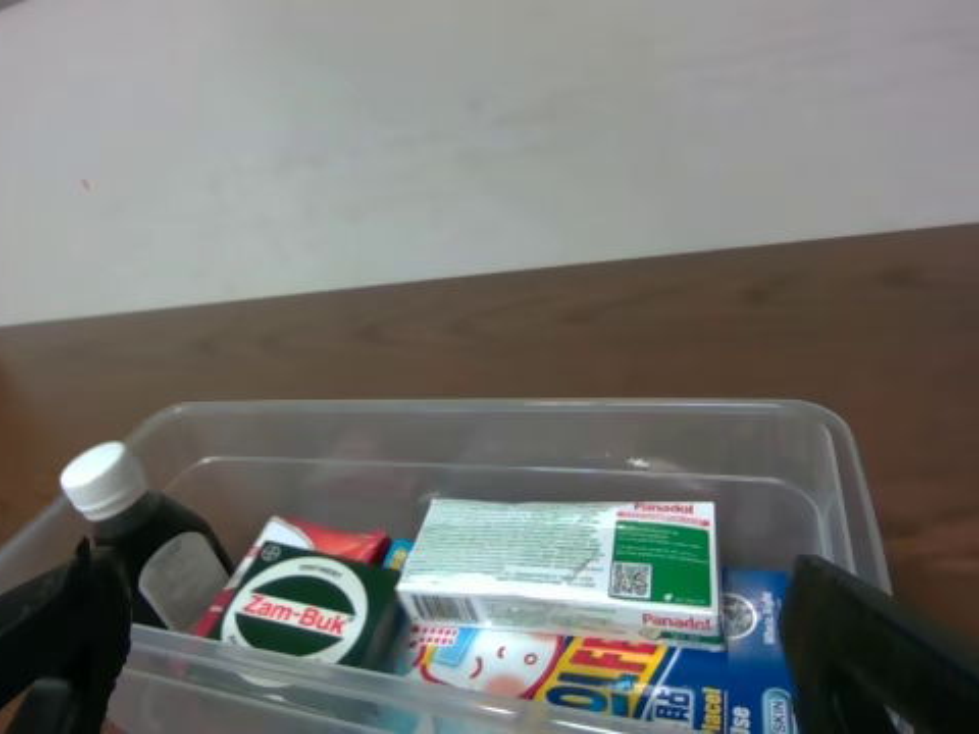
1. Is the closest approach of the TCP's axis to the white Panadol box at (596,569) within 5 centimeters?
No
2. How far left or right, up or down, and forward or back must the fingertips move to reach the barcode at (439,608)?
Left by 1 centimeter, down by 12 centimeters and forward by 12 centimeters
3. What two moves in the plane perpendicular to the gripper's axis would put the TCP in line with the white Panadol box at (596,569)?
Right by 5 centimeters and down by 9 centimeters
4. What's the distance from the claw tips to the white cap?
About 23 centimeters
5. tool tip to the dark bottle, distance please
About 24 centimeters
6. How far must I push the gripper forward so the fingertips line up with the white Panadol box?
About 11 centimeters
